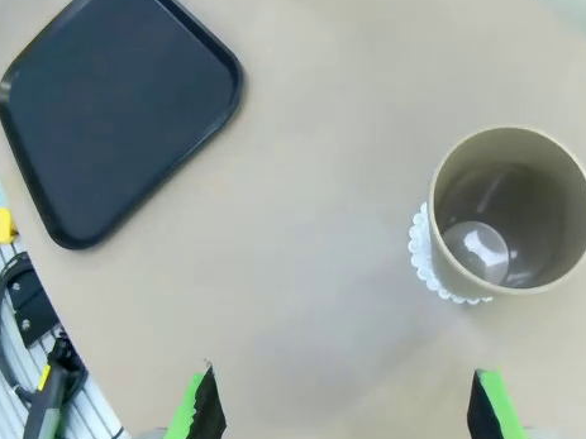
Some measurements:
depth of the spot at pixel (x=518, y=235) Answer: 31.9 cm
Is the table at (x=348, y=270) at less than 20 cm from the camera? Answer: nope
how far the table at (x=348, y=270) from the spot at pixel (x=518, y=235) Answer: 13.9 cm
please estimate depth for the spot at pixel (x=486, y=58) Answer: 38.7 cm
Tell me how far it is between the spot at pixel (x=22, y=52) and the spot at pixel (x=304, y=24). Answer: 40.1 cm
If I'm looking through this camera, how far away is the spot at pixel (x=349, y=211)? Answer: 38.3 cm
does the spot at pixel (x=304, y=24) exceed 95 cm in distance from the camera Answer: nope
